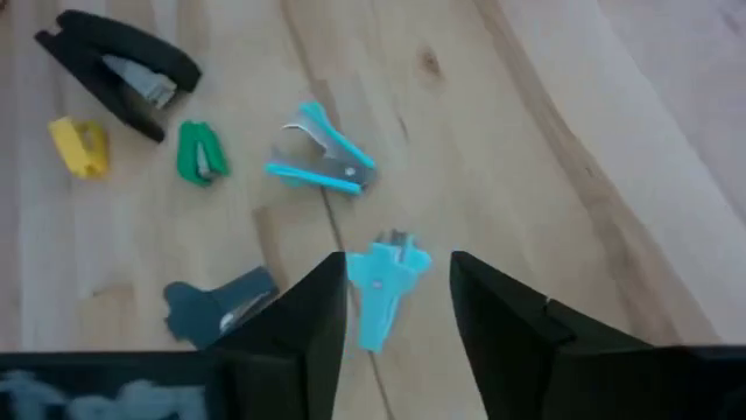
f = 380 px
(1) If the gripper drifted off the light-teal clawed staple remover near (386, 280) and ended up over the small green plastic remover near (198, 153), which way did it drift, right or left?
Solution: left
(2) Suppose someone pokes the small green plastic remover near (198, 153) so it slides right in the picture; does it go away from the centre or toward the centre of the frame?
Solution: toward the centre
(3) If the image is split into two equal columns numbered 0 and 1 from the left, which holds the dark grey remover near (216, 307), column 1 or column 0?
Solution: column 0
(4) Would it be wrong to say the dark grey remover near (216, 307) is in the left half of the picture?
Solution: no
